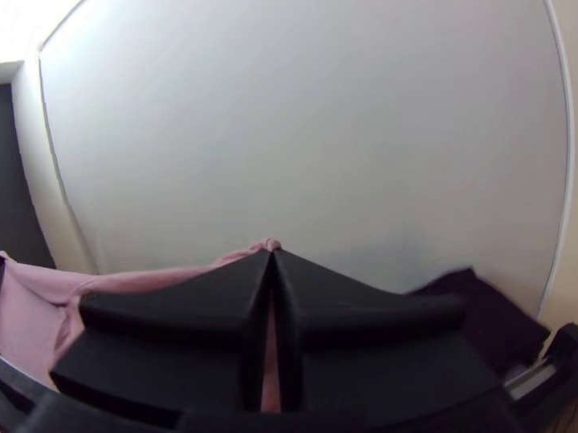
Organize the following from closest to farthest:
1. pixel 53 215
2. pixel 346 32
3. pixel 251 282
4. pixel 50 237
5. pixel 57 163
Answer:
pixel 251 282
pixel 346 32
pixel 57 163
pixel 53 215
pixel 50 237

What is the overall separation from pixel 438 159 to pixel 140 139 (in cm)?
85.1

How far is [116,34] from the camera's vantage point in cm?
62.4

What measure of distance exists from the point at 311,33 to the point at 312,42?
2.2cm

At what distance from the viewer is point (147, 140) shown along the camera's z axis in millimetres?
757

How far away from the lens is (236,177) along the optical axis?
722 mm

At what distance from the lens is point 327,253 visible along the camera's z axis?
73.9 cm

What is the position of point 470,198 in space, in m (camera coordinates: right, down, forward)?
(0.442, -0.030, 0.568)

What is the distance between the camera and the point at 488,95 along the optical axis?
0.45 m

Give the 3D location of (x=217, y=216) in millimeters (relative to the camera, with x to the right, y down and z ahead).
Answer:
(-208, 3, 794)

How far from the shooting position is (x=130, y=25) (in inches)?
23.64

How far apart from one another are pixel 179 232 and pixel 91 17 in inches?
35.07

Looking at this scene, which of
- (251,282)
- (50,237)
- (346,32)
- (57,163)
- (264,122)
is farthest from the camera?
(50,237)

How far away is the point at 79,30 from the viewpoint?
649 millimetres

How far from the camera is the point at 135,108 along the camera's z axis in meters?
0.72

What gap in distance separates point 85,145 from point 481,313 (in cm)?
132.4

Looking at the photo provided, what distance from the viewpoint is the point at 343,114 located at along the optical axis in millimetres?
577

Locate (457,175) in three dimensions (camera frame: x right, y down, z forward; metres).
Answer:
(0.397, -0.085, 0.557)

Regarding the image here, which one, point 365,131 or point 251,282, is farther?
point 365,131

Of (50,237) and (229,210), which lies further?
(50,237)

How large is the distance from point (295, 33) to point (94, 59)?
2.469 feet

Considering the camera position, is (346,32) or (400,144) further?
(400,144)

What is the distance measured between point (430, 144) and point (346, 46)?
0.29m
